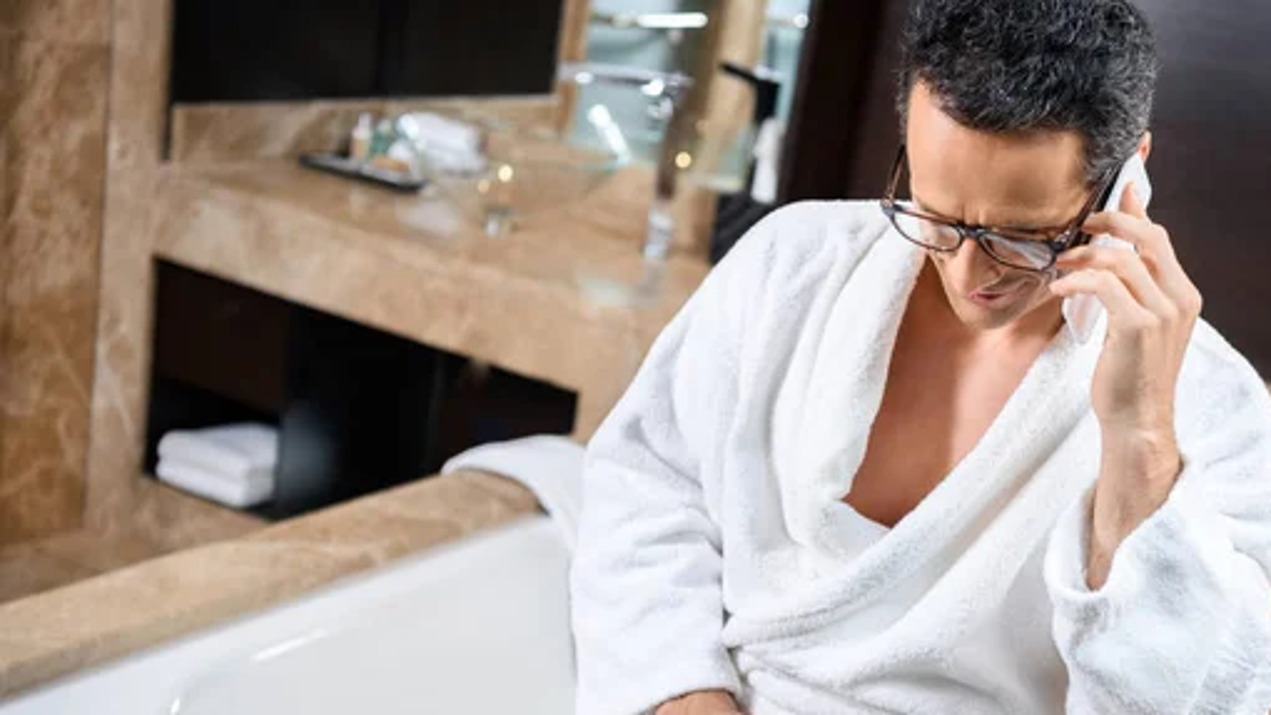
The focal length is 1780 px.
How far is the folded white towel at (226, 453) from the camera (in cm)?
314.1
